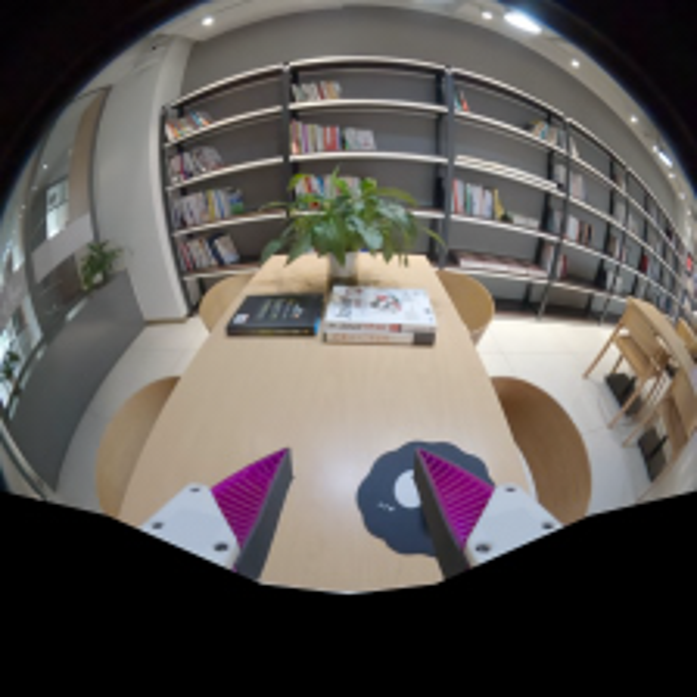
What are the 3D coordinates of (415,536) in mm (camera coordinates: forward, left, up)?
(300, -92, -261)

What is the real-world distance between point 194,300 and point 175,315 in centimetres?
27.2

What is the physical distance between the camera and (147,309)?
218.1 cm

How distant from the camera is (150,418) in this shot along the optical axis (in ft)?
1.831

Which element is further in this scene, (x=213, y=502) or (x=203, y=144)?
(x=203, y=144)

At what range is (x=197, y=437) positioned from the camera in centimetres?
43.3

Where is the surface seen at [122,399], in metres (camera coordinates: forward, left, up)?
(1.503, 1.742, -0.402)

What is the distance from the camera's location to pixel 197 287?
2.415 m

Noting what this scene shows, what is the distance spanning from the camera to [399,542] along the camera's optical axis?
0.967 feet

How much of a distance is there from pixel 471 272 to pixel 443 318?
1.493m

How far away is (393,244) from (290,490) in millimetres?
652

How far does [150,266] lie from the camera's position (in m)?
1.887

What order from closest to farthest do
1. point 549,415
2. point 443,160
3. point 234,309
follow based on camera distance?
point 549,415, point 234,309, point 443,160

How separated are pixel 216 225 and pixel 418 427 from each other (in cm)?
208.9

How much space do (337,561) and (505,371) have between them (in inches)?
69.27

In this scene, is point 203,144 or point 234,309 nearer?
point 234,309

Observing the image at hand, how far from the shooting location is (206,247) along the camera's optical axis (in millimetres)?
2002

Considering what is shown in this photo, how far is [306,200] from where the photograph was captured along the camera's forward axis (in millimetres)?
676

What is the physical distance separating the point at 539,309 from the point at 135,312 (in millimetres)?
3978

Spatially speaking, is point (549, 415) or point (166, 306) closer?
point (549, 415)

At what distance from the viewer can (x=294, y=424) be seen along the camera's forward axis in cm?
46.5

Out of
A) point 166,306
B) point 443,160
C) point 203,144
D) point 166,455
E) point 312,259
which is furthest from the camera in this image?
point 166,306

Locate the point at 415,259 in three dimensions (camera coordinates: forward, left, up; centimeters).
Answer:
(112.5, -28.9, 38.4)
